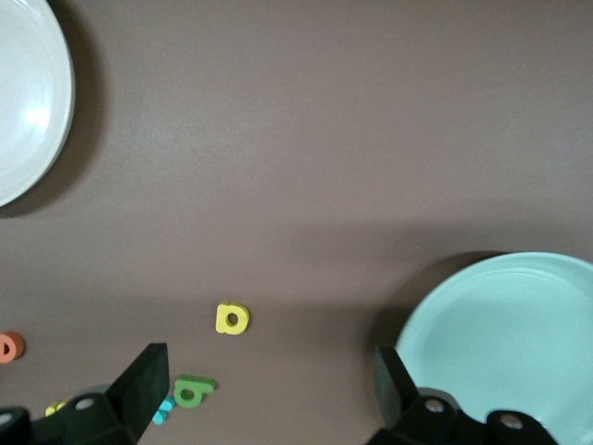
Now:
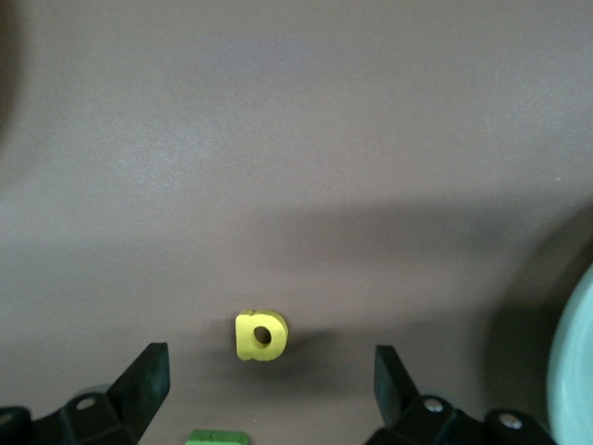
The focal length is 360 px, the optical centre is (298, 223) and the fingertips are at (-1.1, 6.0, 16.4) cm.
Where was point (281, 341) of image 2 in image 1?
[244, 323]
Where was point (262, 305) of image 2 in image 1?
[236, 299]
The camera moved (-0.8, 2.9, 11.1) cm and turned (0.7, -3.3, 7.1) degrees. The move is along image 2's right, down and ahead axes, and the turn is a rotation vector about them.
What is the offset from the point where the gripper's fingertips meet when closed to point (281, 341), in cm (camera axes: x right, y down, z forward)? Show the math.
Match in image 1: (244, 323)
Lens distortion: small
Corrected for the turn = (244, 323) rotated by (-0.7, 3.3, -7.1) degrees = (278, 332)
Parallax in y = 332 - 341 = -9 px, too small to triangulate
Depth: about 17.9 cm
Right of the camera = (x - centre x) * depth / focal length = (281 - 298) * 17.9 / 360 = -0.8 cm
Down from the camera = (y - centre y) * depth / focal length = (341 - 223) * 17.9 / 360 = 5.9 cm
From the fingertips = (right, down, depth) - fingertips = (-0.8, 5.9, 17.9) - (-1.1, 6.0, 16.4) = (0.3, -0.1, 1.5) cm
Between the fingers? no
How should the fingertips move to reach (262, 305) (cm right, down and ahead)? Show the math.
Match in image 1: (236, 299)
Lens distortion: small
Corrected for the turn = (236, 299) rotated by (-0.7, 3.3, -7.1) degrees = (267, 309)
Parallax in x = 267 - 262 = 5 px, too small to triangulate
Depth: about 18.3 cm
Right of the camera = (x - centre x) * depth / focal length = (262 - 298) * 18.3 / 360 = -1.8 cm
Down from the camera = (y - centre y) * depth / focal length = (305 - 223) * 18.3 / 360 = 4.2 cm
From the fingertips = (right, down, depth) - fingertips = (-1.8, 4.2, 18.3) - (-1.1, 6.0, 16.4) = (-0.7, -1.8, 1.9) cm
Between the fingers? no
